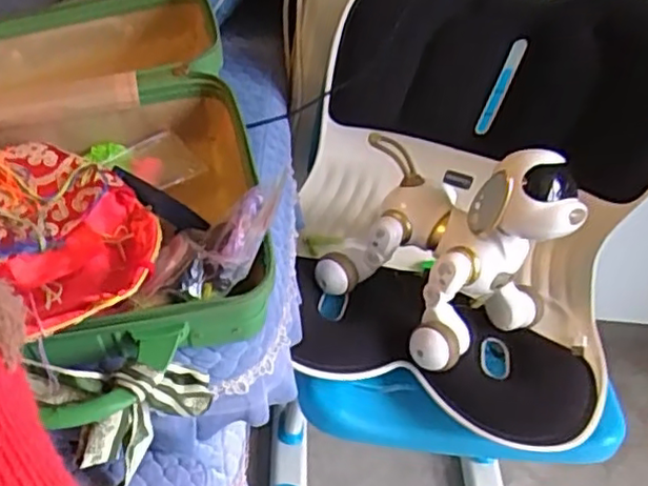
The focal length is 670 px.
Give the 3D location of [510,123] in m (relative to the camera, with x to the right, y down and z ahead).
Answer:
(0.218, -0.139, 0.894)

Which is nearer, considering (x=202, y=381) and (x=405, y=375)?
(x=202, y=381)

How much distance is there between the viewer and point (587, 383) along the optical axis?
0.795 meters

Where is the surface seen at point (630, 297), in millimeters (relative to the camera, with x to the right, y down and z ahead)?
(570, 114, 1398)

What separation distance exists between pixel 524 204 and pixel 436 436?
0.256 meters

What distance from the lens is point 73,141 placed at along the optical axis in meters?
0.598

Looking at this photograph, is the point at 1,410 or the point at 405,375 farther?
the point at 405,375

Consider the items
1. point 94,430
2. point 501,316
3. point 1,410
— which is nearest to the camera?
point 1,410

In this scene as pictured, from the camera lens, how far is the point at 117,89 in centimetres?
58.4

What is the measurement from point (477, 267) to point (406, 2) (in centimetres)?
31.4

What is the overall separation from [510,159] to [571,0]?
20.5 centimetres

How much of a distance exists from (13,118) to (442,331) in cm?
48.1

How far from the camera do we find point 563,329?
0.890m

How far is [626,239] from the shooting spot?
1361mm

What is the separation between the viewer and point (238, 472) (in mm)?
717

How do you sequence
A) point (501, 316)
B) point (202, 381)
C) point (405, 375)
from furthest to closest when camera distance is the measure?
point (501, 316) → point (405, 375) → point (202, 381)

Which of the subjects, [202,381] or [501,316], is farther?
[501,316]

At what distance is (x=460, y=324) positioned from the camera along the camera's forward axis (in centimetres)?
76.4

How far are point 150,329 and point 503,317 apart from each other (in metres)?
0.513

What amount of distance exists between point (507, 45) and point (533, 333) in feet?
1.116

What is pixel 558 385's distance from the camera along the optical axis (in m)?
0.780

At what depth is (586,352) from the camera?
2.786 feet

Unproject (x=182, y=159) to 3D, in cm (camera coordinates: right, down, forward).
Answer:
(-12.9, -7.3, 59.8)
